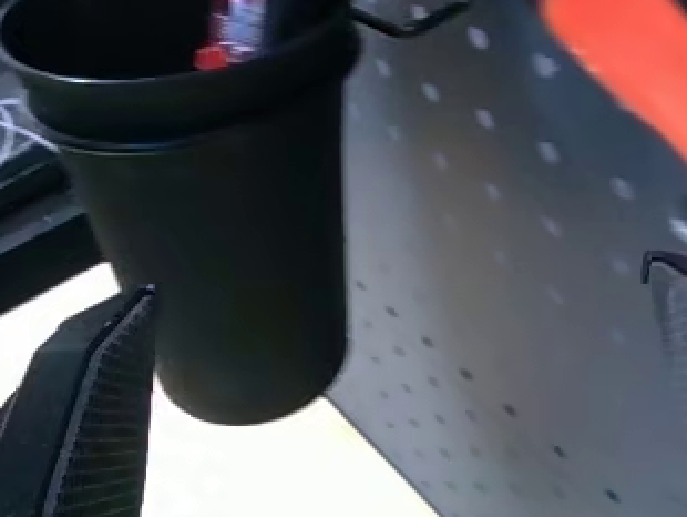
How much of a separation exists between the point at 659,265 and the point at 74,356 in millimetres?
85

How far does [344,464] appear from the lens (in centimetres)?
49.1

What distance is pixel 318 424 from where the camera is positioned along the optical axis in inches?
20.28

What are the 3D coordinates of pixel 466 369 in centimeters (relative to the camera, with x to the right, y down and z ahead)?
(4.9, 4.4, 34.7)

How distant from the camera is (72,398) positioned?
0.10m

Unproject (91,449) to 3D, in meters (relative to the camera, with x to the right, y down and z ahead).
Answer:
(-0.028, 0.021, 0.096)

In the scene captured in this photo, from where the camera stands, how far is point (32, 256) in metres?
0.76

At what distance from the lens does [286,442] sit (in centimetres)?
50.8

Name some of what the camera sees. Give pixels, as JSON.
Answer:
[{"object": "black cup", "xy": [211, 194]}]

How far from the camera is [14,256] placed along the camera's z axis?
2.454 feet

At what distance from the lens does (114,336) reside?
110mm

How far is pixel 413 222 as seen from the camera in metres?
0.32
